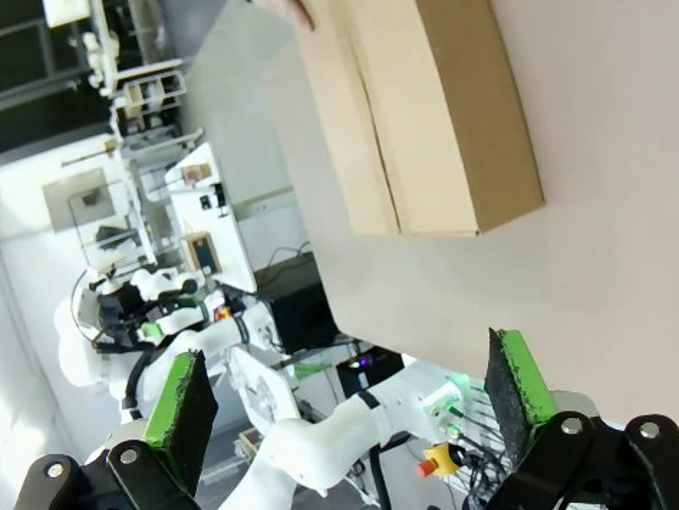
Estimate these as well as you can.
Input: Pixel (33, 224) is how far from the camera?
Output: It's about 4774 millimeters away.
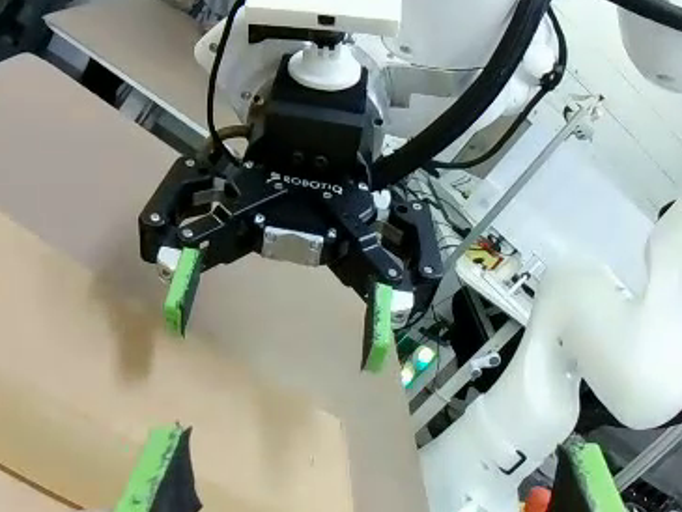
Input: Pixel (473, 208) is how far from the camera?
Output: It's about 2206 millimeters away.
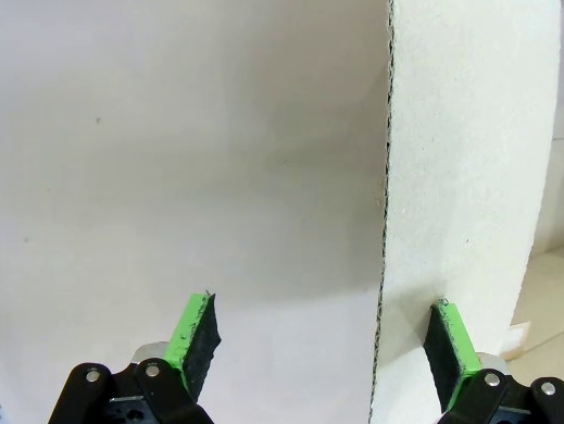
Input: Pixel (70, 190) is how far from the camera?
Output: It's about 226 millimeters away.
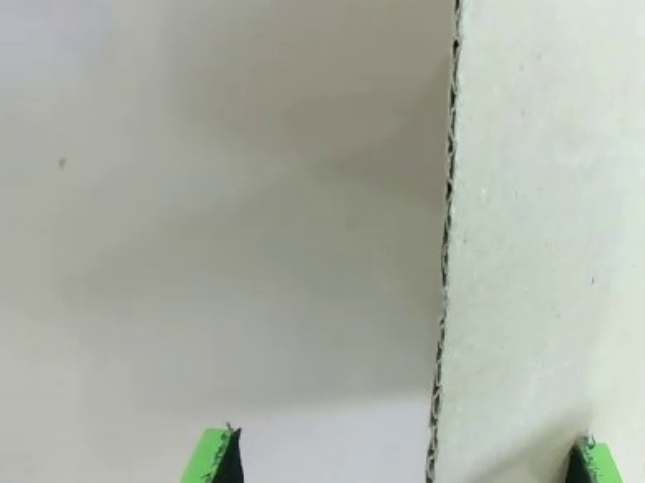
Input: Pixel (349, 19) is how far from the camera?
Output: It's about 228 millimeters away.
